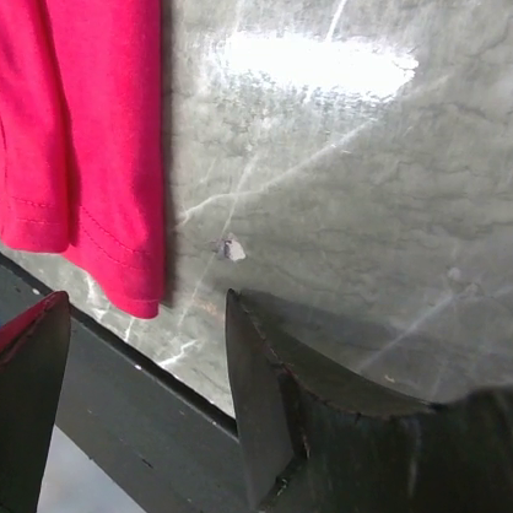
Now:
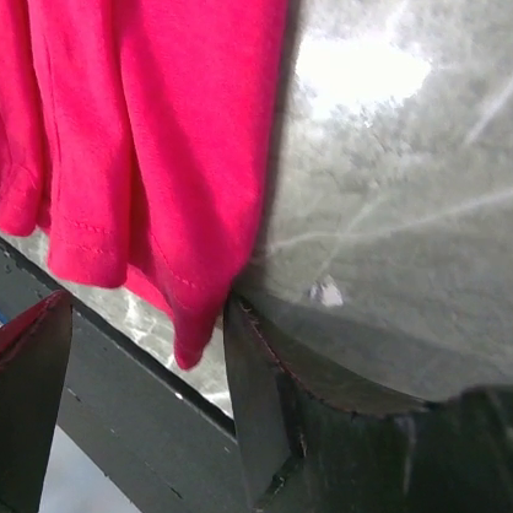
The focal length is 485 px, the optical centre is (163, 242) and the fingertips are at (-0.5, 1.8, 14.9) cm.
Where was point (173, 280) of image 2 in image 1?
[112, 248]
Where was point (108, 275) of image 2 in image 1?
[55, 243]
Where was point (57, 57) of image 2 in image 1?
out of view
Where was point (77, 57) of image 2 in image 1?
[17, 60]
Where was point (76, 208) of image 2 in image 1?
[23, 188]
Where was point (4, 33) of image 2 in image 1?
out of view
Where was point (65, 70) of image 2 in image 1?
[6, 72]
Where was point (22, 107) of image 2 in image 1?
out of view
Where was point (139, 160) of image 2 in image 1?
[68, 144]
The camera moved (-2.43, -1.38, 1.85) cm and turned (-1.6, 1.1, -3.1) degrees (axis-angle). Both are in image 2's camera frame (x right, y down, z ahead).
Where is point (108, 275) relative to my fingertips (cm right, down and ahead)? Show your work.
Same point in image 1: (55, 243)
Lens distortion: small
With the camera's turn undone = (55, 243) rotated by (1.6, -1.1, 3.1) degrees = (46, 223)
Shift in x = 46 - 108 = -62 px
Pixels from centre = 46 - 163 = -117 px
Depth = (focal length * move right - pixels from centre * move ahead) / shift = (485 * (-2.43) - (-117) * 1.85) / (-62) = (-1178.55 - (-216.45)) / (-62) = -962.1 / (-62) = 15.5 cm
Right of the camera = (x - centre x) * depth / focal length = (108 - 163) * 15.5 / 485 = -1.8 cm
Down from the camera = (y - centre y) * depth / focal length = (275 - 242) * 15.5 / 485 = 1.1 cm
From the fingertips = (right, down, depth) - fingertips = (-1.8, 1.1, 15.5) - (-0.5, 1.8, 14.9) = (-1.3, -0.7, 0.6) cm
Is that point where the fingertips would close? maybe
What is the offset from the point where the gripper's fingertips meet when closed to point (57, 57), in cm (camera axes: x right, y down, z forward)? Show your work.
Same point in image 1: out of view, so can't triangulate
Estimated depth ~ 13.6 cm
Right of the camera = (x - centre x) * depth / focal length = (57 - 163) * 13.6 / 485 = -3.0 cm
Down from the camera = (y - centre y) * depth / focal length = (57 - 242) * 13.6 / 485 = -5.2 cm
From the fingertips = (right, down, depth) - fingertips = (-3.0, -5.2, 13.6) - (-0.5, 1.8, 14.9) = (-2.5, -7.0, -1.3) cm
Is that point where the fingertips would close? no
